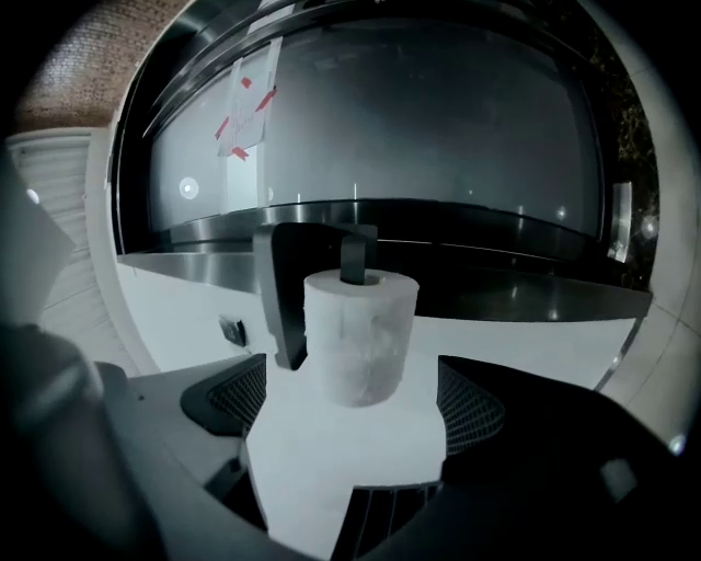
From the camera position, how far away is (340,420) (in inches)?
16.47

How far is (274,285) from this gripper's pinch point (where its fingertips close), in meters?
0.080

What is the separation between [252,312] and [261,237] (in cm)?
30.3

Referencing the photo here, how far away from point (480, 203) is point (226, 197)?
79.5cm

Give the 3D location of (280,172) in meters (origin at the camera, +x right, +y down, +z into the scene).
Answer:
(-0.202, -0.306, 0.412)

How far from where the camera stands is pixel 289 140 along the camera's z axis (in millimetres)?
375

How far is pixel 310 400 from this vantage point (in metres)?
0.418

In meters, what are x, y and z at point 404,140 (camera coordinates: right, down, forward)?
(0.131, -0.330, 0.320)

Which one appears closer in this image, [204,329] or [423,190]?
[423,190]

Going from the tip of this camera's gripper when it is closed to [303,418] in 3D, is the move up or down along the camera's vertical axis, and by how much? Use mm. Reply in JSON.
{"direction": "down", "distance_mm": 451}

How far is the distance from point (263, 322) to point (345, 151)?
46.6cm

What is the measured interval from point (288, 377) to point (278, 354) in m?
0.322

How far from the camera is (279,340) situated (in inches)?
6.07

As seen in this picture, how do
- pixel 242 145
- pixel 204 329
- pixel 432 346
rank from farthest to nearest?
1. pixel 204 329
2. pixel 242 145
3. pixel 432 346

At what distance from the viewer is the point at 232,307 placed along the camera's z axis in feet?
1.214

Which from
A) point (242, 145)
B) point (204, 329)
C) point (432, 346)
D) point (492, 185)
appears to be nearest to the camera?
point (432, 346)

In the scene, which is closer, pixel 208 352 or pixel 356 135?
pixel 356 135

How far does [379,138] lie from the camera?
0.331m

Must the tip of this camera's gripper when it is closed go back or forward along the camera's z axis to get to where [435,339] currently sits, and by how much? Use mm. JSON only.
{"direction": "forward", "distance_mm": 142}

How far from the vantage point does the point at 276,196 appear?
440mm

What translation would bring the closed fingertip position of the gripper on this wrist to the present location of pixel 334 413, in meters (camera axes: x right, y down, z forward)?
(-0.040, 0.354, 0.306)

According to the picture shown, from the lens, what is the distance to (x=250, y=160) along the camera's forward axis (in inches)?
16.49

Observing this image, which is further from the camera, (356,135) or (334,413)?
(334,413)

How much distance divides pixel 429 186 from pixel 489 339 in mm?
348

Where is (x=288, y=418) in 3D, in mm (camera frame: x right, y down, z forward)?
(-245, 555, 516)

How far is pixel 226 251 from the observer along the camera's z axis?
10.68 inches

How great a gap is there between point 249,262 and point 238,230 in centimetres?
35.7
